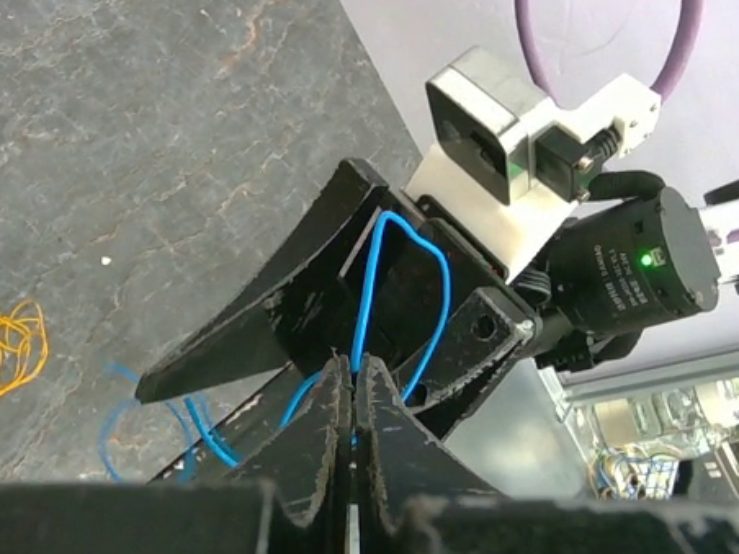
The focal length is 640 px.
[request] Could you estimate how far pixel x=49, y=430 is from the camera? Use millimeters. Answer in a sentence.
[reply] In this image, the depth of pixel x=49, y=430 is roughly 404 mm.
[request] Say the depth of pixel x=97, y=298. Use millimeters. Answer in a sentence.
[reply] From the viewpoint of this photo, pixel x=97, y=298 is 455 mm away.
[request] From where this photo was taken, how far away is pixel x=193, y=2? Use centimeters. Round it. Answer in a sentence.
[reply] Pixel x=193, y=2 sits 61 cm from the camera.
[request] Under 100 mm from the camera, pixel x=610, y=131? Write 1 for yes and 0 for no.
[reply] 0
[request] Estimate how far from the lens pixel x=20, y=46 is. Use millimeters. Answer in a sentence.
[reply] The camera sees pixel x=20, y=46 at a depth of 469 mm.
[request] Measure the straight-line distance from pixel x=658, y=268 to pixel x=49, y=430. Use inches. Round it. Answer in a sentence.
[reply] Going straight from pixel x=658, y=268 to pixel x=49, y=430 covers 14 in.
